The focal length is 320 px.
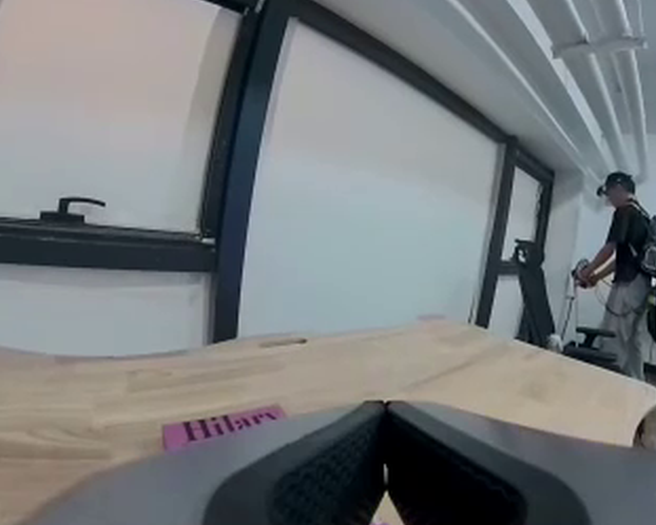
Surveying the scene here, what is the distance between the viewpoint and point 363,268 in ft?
4.508

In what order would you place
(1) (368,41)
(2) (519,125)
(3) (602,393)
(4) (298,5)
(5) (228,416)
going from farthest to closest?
1. (2) (519,125)
2. (1) (368,41)
3. (4) (298,5)
4. (3) (602,393)
5. (5) (228,416)

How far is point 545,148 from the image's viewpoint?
6.199 ft

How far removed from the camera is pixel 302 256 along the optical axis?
1.190 meters

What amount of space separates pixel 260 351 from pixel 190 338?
1.454 ft

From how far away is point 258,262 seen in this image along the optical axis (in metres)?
1.096

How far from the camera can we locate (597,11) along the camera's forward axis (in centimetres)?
73.2

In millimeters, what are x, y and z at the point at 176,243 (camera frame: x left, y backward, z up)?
(440, -901, 52)

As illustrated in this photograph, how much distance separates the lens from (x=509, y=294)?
89.21 inches

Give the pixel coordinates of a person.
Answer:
(627, 266)

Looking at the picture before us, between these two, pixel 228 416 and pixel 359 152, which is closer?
pixel 228 416

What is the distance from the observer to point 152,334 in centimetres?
95.5

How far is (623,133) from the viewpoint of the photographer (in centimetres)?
173.1

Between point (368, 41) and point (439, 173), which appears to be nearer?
point (368, 41)

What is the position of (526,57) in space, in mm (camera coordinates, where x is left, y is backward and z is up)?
(-980, -1247, 1061)

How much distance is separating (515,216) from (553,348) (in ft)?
3.542

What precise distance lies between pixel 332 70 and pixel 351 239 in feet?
2.203

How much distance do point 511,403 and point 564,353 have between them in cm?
140.5
